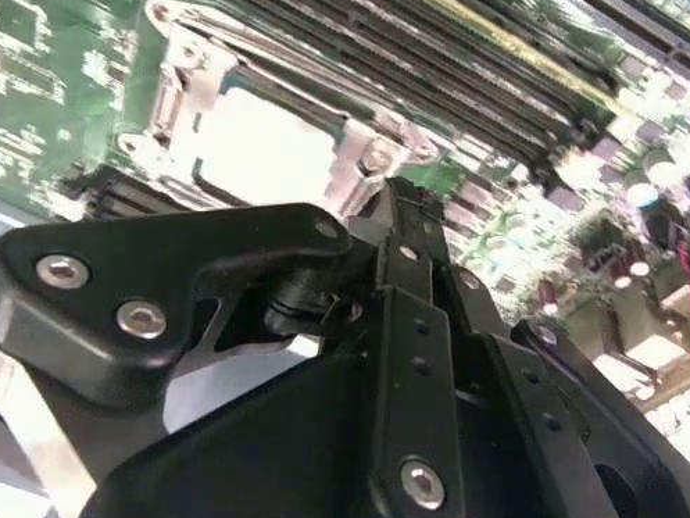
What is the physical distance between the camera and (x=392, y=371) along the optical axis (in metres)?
0.077

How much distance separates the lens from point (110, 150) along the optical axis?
21.3 cm

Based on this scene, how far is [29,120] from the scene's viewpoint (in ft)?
0.690

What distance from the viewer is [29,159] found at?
224 mm

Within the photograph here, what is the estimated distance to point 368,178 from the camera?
0.627 feet

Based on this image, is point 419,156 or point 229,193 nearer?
point 419,156

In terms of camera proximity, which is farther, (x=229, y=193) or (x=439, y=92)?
(x=229, y=193)

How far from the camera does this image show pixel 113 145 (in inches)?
8.29

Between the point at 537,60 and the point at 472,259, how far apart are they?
0.080m

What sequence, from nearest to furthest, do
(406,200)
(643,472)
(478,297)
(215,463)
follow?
(215,463)
(643,472)
(478,297)
(406,200)

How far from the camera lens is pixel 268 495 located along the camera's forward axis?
2.42 inches

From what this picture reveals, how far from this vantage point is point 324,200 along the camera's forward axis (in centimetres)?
20.0

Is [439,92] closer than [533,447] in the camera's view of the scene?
No

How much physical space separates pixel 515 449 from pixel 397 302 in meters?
0.029

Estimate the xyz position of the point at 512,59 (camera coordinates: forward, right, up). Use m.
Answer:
(0.156, 0.049, 0.058)

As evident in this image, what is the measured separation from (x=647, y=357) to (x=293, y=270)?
0.495ft

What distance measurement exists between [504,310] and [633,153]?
0.084 metres

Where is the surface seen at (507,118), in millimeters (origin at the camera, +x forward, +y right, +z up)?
(168, 51, 44)

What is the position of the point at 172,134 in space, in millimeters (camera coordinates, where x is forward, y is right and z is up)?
(194, -60, 44)

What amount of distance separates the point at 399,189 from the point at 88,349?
0.101 meters

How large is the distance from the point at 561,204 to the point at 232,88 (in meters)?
0.111

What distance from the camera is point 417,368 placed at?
0.082 metres

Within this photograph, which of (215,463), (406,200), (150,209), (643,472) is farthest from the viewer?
(150,209)
